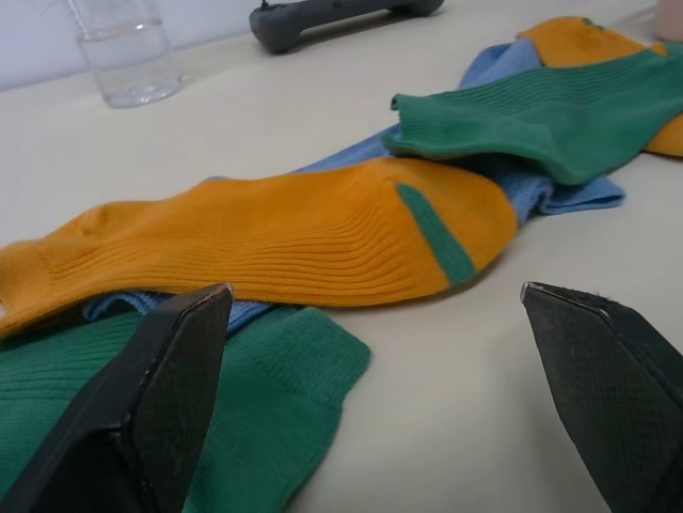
Is the point at column 568, row 215 further back in the scene than the point at column 568, row 291? Answer yes or no. Yes
I wonder if the point at column 661, row 496 is further away from the camera than the point at column 345, row 167. Answer yes or no. No
dist the point at column 299, row 486 to the point at column 243, row 182? [cm] 13.6 cm
what's the real distance the point at column 568, row 291 to the point at column 593, row 393
[cm] 2.1 cm
Can you tell how far the point at column 299, row 486 is from the camera? [cm] 9.8 cm
I need to know: is the point at column 593, row 393 over 5.1 cm from the camera? Answer yes or no. Yes
Would the point at column 243, row 182 be more than 9.6 cm from the camera in this shot? Answer yes or no. Yes
